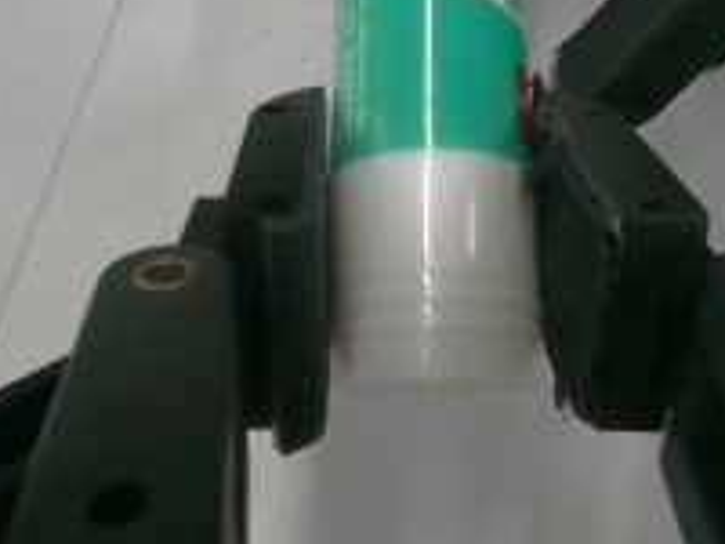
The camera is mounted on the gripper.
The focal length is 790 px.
The camera depth at the glue stick near [429, 70] is 8.0 centimetres.
The depth of pixel [96, 125] is 14.8 centimetres.
The range from the camera to pixel [56, 74] is 14.9 centimetres.
The camera's distance to pixel [610, 487] is greater than its distance to pixel [284, 262] by 7.2 centimetres.
Measured from the camera, the farther of pixel [161, 52] and pixel [259, 320] is pixel [161, 52].
The camera's distance to pixel [63, 172] comes out to 14.6 centimetres.
The 3D distance between pixel [63, 172] and the glue stick near [429, 70] comes to 9.1 centimetres.
